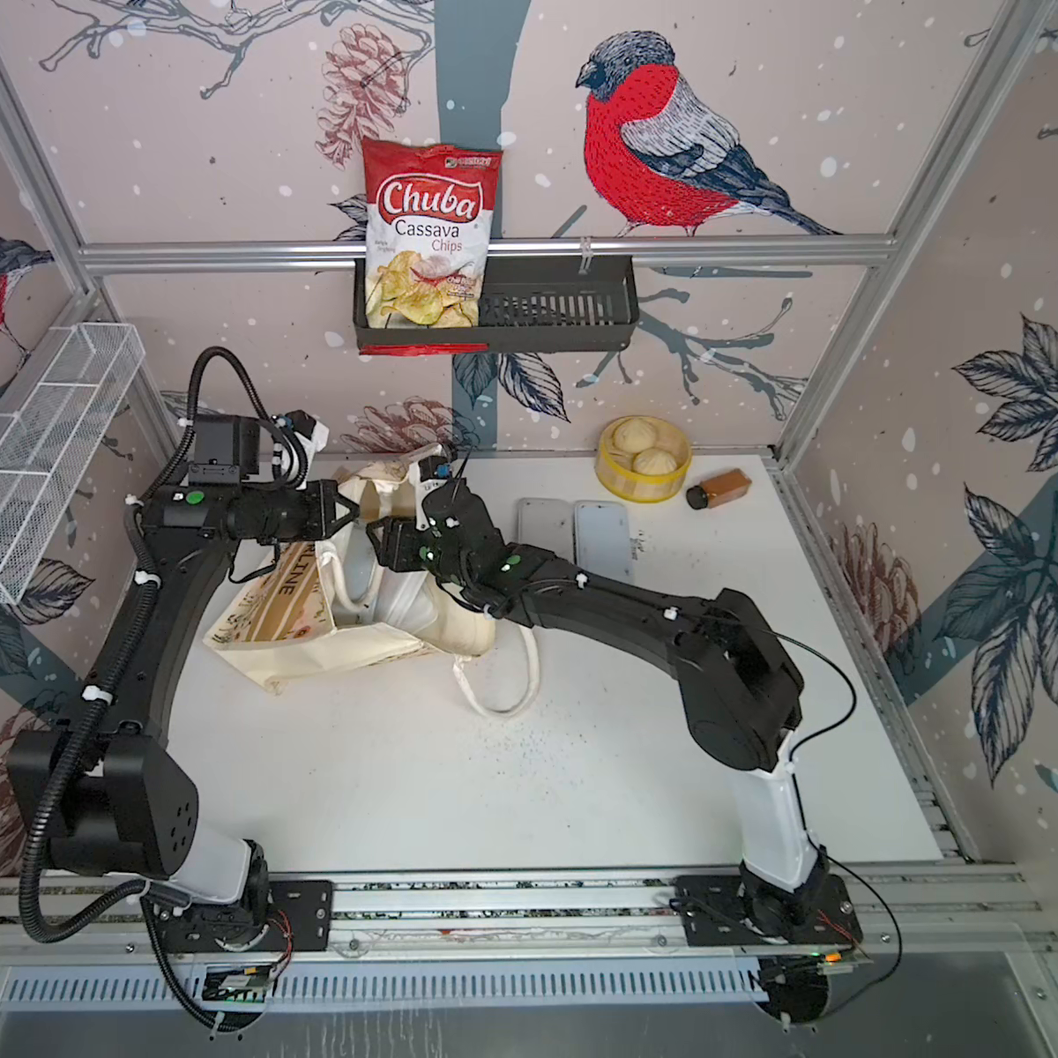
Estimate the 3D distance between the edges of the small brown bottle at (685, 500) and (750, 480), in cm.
12.9
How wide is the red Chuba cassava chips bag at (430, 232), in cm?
17.2
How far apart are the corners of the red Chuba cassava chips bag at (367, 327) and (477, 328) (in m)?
0.157
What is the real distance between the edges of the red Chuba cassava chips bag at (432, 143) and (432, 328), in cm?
23.6
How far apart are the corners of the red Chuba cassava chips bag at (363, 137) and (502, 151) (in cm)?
18.4
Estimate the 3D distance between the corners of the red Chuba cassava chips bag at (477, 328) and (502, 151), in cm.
22.8
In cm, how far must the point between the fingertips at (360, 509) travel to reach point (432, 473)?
10.1
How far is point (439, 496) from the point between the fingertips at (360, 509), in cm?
12.5
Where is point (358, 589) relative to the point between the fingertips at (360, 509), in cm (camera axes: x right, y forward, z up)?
-1.4, 8.6, -11.1
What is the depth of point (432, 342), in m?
0.924
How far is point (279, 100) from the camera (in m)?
0.822
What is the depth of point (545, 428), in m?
1.232
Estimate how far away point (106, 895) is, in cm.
45.8
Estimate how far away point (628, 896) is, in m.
0.779
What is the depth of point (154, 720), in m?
0.500
